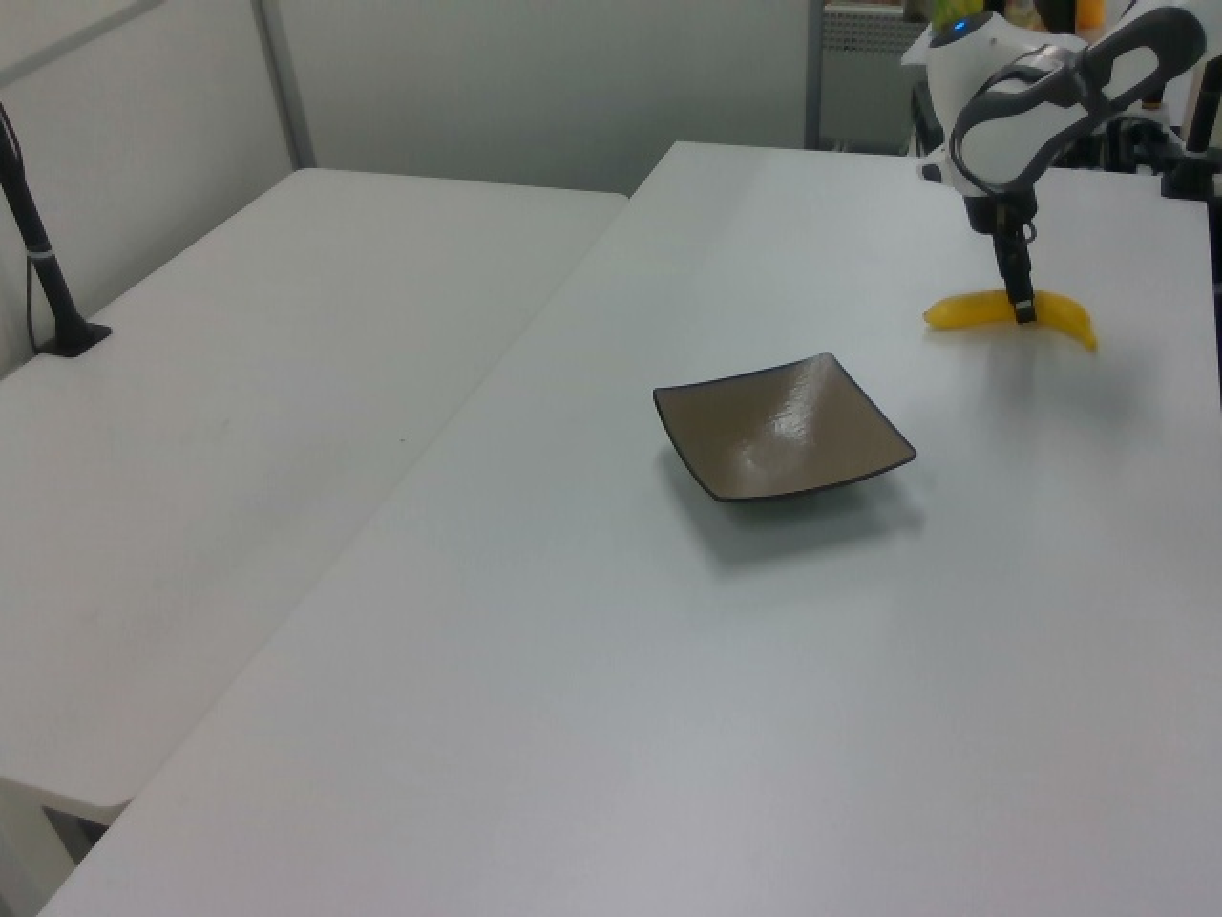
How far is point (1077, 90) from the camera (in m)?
1.050
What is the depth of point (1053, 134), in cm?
108.9
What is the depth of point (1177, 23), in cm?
97.3
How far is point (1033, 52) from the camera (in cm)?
116.1
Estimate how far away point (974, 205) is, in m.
1.308
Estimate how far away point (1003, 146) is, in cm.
111.7
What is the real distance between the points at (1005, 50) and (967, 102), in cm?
6.2
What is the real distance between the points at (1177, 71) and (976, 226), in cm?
34.6
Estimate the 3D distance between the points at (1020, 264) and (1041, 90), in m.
0.264
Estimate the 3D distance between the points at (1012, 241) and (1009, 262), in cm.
3.3
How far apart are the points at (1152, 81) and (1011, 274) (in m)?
0.321
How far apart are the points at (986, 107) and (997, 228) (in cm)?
21.4
